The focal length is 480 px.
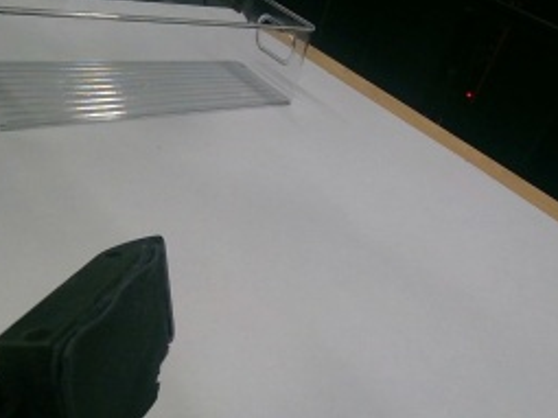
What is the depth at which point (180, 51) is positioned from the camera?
371 mm

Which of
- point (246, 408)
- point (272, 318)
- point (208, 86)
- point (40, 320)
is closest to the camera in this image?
point (40, 320)

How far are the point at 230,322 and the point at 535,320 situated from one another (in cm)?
19.4

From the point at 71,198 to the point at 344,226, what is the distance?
0.17 m

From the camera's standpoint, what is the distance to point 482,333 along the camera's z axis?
0.26 metres

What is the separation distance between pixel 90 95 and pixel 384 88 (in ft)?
4.42

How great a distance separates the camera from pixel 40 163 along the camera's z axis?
0.962 feet

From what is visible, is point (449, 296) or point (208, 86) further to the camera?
point (208, 86)

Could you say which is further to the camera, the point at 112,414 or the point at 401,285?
the point at 401,285

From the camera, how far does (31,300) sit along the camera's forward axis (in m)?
0.21

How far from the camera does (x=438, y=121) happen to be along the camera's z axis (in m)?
1.91

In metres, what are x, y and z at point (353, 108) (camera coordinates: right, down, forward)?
(0.079, -0.105, 0.495)

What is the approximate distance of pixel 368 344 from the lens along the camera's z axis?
0.24m

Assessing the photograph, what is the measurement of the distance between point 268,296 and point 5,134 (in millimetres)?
192

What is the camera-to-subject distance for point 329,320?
245 millimetres

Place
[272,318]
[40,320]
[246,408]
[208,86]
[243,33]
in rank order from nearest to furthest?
[40,320], [246,408], [272,318], [243,33], [208,86]

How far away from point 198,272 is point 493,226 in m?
0.25

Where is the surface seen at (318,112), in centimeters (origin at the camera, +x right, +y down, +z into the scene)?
(3.9, -9.2, 46.0)

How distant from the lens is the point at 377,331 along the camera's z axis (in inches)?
9.70

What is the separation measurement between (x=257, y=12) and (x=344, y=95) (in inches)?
4.96

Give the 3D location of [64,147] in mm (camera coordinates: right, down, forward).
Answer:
(-132, -38, 312)

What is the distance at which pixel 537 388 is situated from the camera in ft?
0.78
